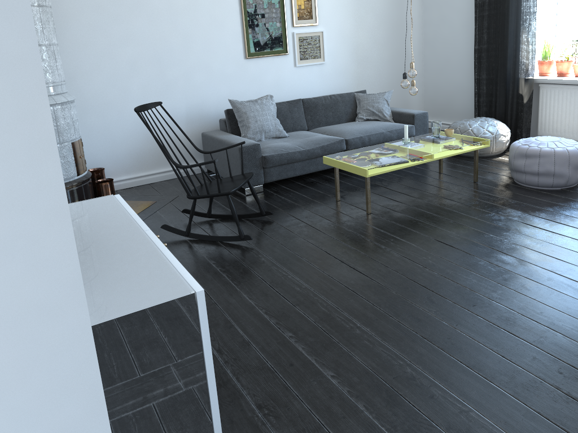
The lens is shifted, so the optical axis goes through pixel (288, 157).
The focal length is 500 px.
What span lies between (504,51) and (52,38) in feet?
15.6

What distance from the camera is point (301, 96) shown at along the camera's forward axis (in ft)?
20.1

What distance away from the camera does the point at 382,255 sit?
10.6 feet

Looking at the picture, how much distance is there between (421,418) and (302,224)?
2.09m

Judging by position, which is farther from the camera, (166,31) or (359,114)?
(359,114)

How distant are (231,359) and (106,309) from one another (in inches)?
265

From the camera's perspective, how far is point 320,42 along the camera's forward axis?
20.1 ft

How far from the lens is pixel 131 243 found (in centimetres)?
901

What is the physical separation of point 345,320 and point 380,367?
394 mm

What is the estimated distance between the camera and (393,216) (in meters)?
3.90

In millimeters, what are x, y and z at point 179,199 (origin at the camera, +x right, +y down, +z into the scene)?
(-1040, 400, 4734)

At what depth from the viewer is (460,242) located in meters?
3.33

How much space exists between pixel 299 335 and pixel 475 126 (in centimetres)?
371

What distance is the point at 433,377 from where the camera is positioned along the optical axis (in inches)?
81.9

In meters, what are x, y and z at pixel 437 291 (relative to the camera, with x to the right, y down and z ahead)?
(0.82, 0.74, 2.75)

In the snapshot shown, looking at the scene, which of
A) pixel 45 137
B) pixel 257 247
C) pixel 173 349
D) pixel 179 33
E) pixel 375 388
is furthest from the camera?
pixel 179 33

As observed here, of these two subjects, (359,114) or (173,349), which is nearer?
(173,349)

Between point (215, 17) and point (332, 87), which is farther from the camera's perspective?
point (332, 87)

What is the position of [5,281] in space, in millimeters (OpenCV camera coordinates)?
(-304, 133, 532)

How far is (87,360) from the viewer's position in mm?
592

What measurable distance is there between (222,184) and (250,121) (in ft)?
4.62

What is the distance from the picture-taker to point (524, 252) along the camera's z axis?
123 inches

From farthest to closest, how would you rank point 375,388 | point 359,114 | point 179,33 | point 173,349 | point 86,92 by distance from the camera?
point 359,114, point 179,33, point 86,92, point 375,388, point 173,349
